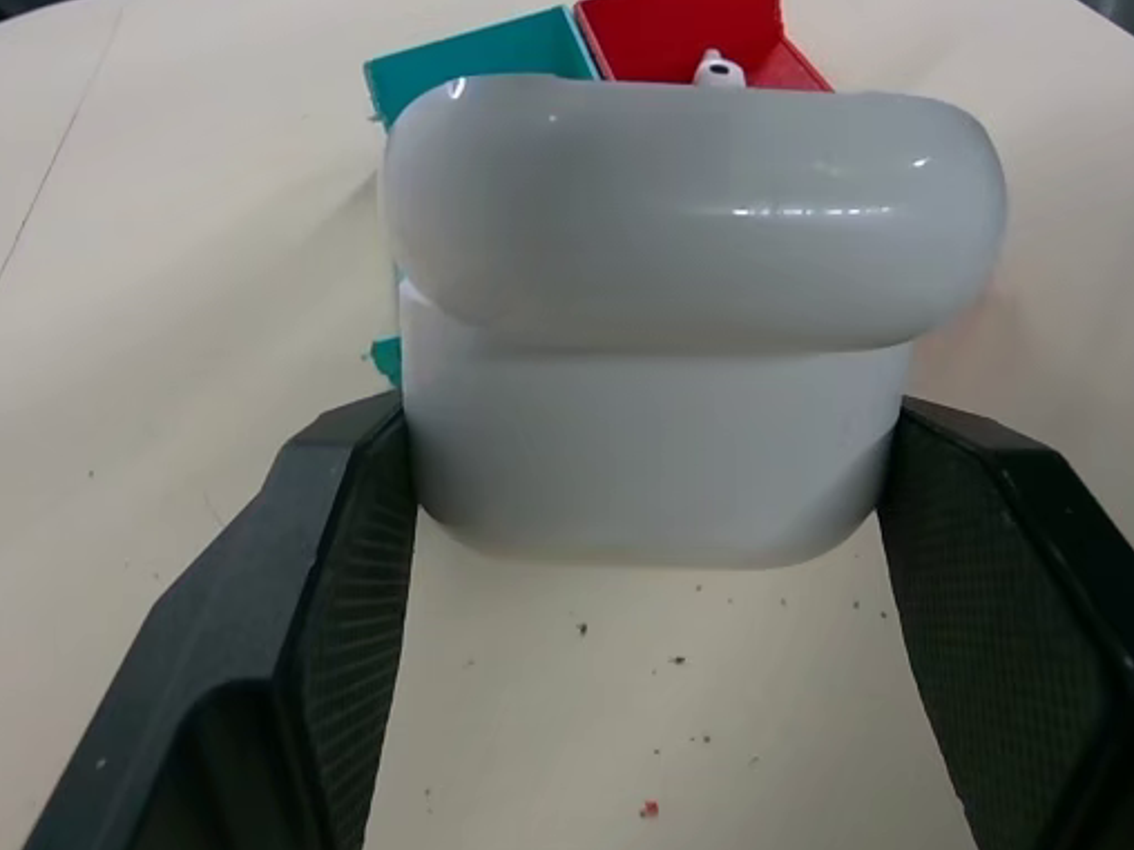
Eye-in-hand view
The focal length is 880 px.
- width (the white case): 5.0 cm.
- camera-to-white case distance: 8.1 cm.
